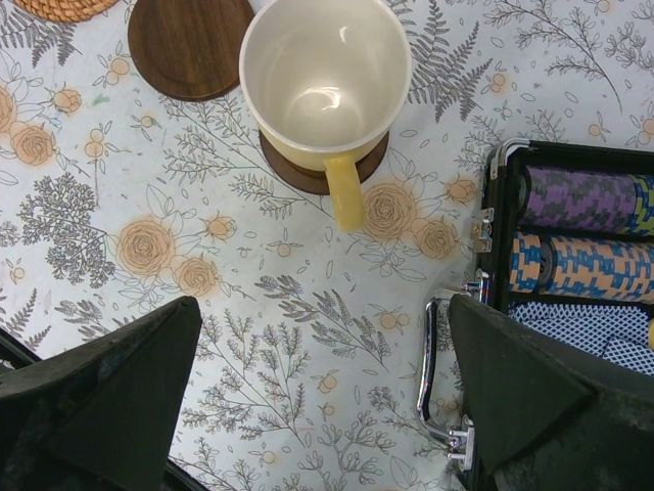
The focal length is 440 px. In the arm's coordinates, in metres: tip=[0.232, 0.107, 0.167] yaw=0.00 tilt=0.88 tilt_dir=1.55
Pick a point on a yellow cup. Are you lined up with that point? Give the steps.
Yellow cup: at (326, 55)
Where the gripper would land if lowered straight down: (323, 278)
Error right in the picture ≈ 0.003 m
Error up in the picture ≈ 0.136 m
Picture right, in the arm's axes = (cos(yaw), sin(yaw)) = (cos(0.00), sin(0.00)) = (1.000, 0.000)
Picture up, in the arm's axes = (-sin(yaw), cos(yaw)) = (0.000, 1.000)
Move = error right × picture right + error up × picture up = 0.003 × (1.000, 0.000) + 0.136 × (0.000, 1.000) = (0.003, 0.136) m
Goal = tip + move = (0.232, 0.107) + (0.003, 0.136) = (0.235, 0.243) m
Distance to move = √(0.003² + 0.136²) = 0.136 m
Lined up (within 0.02 m)? 0.136 ≥ 0.02, so no
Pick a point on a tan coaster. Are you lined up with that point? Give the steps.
Tan coaster: at (311, 184)
Where the gripper would land if lowered straight down: (323, 278)
Error right in the picture ≈ -0.008 m
Error up in the picture ≈ 0.065 m
Picture right, in the arm's axes = (cos(yaw), sin(yaw)) = (cos(0.00), sin(0.00)) = (1.000, 0.000)
Picture up, in the arm's axes = (-sin(yaw), cos(yaw)) = (0.000, 1.000)
Move = error right × picture right + error up × picture up = -0.008 × (1.000, 0.000) + 0.065 × (0.000, 1.000) = (-0.008, 0.065) m
Goal = tip + move = (0.232, 0.107) + (-0.008, 0.065) = (0.224, 0.172) m
Distance to move = √((-0.008)² + 0.065²) = 0.065 m
Lined up (within 0.02 m)? 0.065 ≥ 0.02, so no
